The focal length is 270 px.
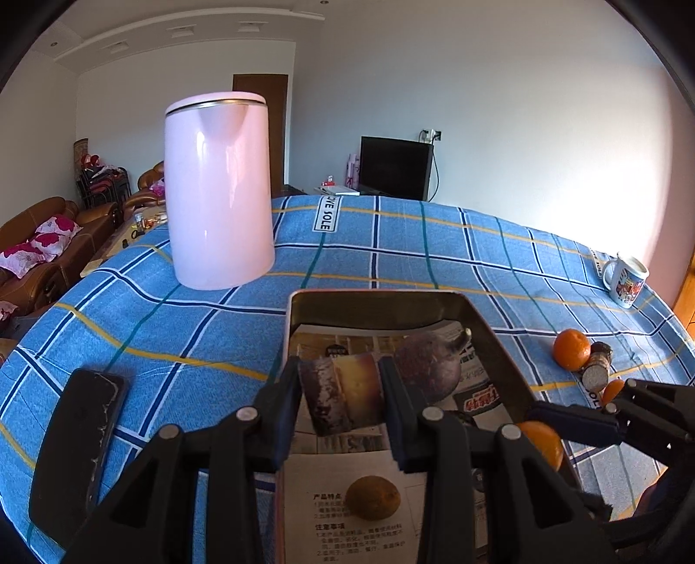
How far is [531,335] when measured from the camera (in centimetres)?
23.7

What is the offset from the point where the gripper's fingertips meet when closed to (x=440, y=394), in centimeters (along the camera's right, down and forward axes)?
(6.4, 2.7, 2.1)

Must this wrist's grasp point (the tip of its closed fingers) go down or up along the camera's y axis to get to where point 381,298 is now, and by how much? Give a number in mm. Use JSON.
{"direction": "up", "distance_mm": 34}

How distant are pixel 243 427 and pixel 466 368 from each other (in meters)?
0.18

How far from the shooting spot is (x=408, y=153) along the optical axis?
1.52 metres

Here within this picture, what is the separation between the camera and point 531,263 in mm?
381

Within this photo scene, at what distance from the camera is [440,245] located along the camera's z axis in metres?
0.39

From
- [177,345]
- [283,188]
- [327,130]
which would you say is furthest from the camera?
[283,188]

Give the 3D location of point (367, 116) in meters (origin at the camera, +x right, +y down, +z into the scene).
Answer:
(0.252, -1.645, 2.005)

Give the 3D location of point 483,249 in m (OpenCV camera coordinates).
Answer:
(0.235, -0.078, 0.387)

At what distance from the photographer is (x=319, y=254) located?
36.2cm

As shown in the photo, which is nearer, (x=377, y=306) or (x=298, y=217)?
(x=377, y=306)

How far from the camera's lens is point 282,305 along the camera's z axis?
10.34 inches

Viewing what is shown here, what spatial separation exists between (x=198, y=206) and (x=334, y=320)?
0.18 metres

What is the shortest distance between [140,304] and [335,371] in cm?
25.9

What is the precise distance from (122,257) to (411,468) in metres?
0.38

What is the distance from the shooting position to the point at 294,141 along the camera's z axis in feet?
11.77

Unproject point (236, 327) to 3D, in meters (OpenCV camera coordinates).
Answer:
(-0.092, 0.028, 0.224)

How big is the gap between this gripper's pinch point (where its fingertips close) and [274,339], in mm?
104

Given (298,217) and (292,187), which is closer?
(298,217)

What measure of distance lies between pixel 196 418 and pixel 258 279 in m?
0.19

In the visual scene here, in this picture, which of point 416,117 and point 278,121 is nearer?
point 416,117

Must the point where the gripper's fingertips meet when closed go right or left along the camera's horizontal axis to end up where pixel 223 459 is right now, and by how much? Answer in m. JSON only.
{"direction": "left", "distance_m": 0.031}

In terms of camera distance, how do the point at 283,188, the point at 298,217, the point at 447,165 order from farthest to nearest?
the point at 283,188
the point at 447,165
the point at 298,217

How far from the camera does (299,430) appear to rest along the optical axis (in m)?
0.15

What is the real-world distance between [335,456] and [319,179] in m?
3.39

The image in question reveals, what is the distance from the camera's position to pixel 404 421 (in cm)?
7.5
